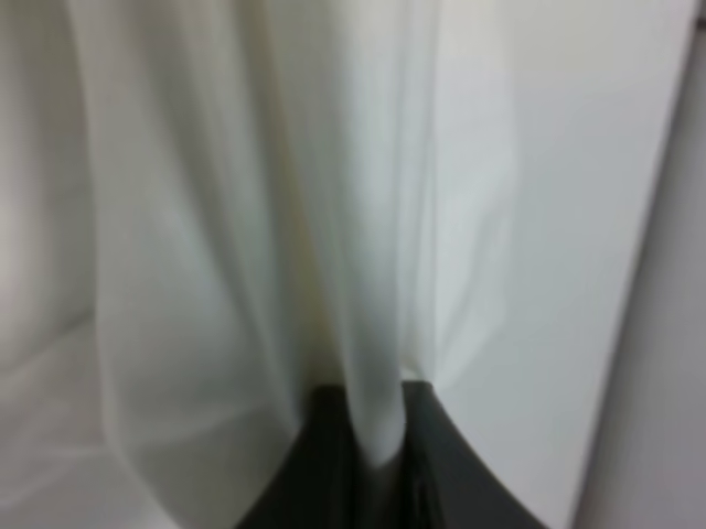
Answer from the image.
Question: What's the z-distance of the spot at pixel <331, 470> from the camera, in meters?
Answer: 0.091 m

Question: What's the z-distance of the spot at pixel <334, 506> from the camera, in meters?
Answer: 0.086 m

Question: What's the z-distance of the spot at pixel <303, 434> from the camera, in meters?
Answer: 0.099 m

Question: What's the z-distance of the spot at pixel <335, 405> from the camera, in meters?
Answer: 0.108 m

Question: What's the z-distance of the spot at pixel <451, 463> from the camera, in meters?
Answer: 0.091 m

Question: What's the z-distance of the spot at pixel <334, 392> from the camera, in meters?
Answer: 0.113 m

